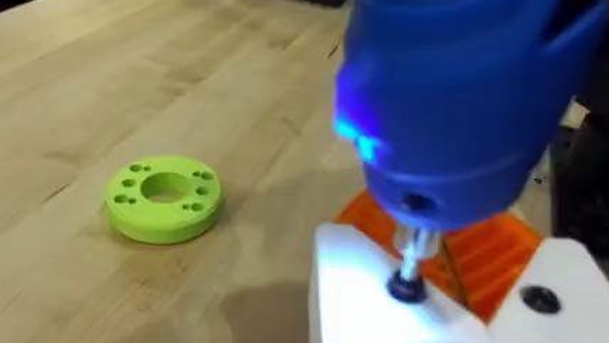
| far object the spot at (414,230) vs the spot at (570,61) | The spot at (414,230). |
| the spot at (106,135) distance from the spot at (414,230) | 421 mm. |
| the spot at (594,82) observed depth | 422 mm. |
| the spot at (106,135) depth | 477 mm. |
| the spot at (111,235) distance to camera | 377 mm. |
